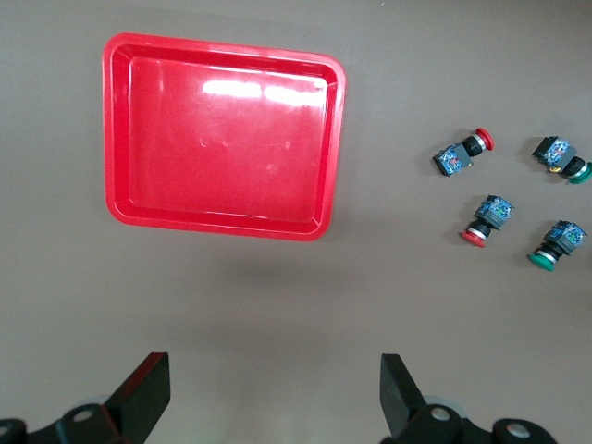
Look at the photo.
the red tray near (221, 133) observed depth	20.8 inches.
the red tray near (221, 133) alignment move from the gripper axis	4.1 inches to the left, 6.5 inches up.
